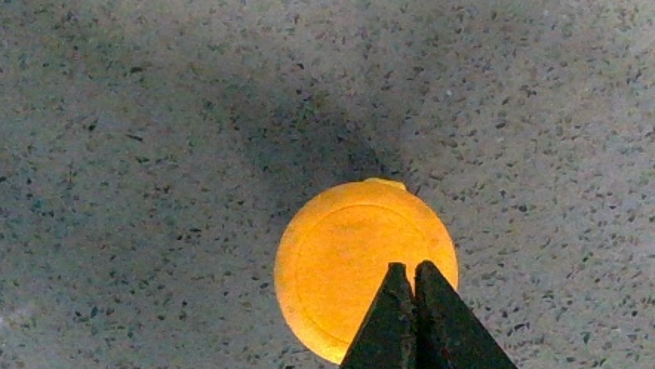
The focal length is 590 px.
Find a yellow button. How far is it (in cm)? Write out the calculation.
Position in the image: (356, 228)
Edges: (281, 309), (432, 212)
Apparent span = √((432 - 281)² + (309 - 212)²) = 179 px
True span ≈ 3.6 cm
Depth = focal length × true span / apparent span = 590 × 3.6 / 179 = 11.9 cm
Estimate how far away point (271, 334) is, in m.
0.18
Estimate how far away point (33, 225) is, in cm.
19.0
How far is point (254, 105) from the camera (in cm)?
19.6
